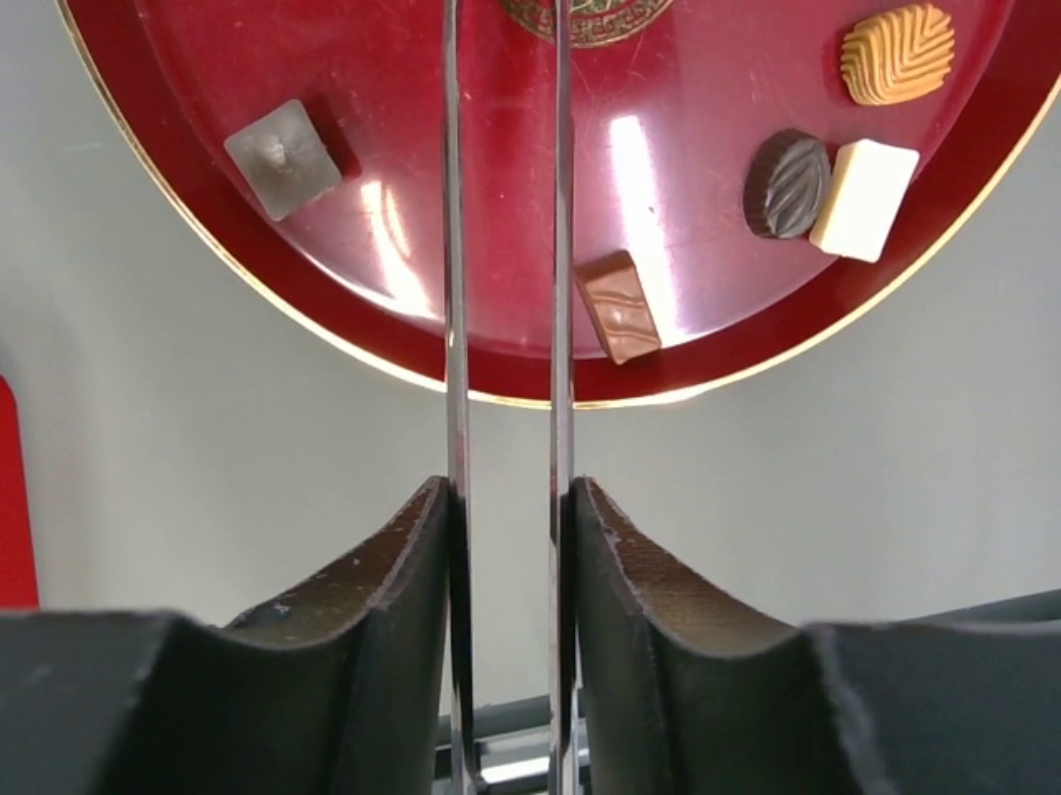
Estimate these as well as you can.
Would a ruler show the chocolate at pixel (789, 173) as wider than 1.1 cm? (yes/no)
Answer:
yes
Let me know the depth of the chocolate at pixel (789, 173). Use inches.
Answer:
Estimated at 8.3 in.
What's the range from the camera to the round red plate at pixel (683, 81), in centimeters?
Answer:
The round red plate at pixel (683, 81) sits about 21.2 cm away.
